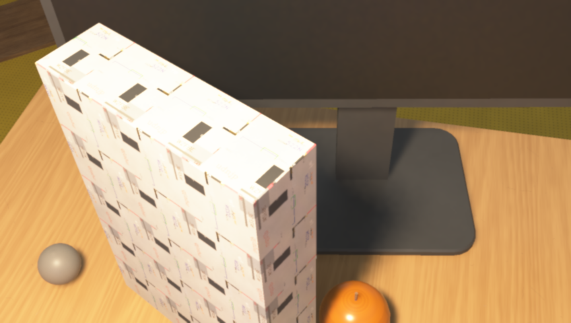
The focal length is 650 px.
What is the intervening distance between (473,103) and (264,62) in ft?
0.639

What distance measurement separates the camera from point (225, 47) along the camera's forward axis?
1.822 ft

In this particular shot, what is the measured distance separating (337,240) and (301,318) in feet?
0.537

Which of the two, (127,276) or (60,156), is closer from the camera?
(127,276)

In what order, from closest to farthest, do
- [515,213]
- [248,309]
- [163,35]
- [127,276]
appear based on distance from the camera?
1. [248,309]
2. [163,35]
3. [127,276]
4. [515,213]

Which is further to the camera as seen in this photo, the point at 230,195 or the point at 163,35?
the point at 163,35

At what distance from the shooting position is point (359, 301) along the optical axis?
0.545 m

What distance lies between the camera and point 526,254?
0.637 metres

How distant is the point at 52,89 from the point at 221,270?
0.164m

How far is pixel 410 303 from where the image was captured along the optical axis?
605 mm

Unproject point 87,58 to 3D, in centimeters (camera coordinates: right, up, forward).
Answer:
(-12.9, 6.7, 42.4)

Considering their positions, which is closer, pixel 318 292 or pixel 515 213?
pixel 318 292

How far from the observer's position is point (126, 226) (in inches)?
20.13

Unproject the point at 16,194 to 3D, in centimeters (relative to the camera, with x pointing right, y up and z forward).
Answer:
(-29.3, -3.6, 71.0)

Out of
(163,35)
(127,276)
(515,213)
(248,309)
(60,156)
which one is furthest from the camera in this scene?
(60,156)

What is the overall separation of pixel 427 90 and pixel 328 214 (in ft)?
0.543

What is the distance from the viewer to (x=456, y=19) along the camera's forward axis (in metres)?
0.527

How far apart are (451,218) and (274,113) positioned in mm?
248

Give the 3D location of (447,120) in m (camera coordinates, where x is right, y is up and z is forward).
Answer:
(0.449, 0.113, 1.807)

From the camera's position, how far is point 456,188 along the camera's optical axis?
0.682m

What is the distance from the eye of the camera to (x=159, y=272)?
1.738 feet

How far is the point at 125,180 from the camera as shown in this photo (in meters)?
0.447

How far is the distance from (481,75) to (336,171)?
0.614ft
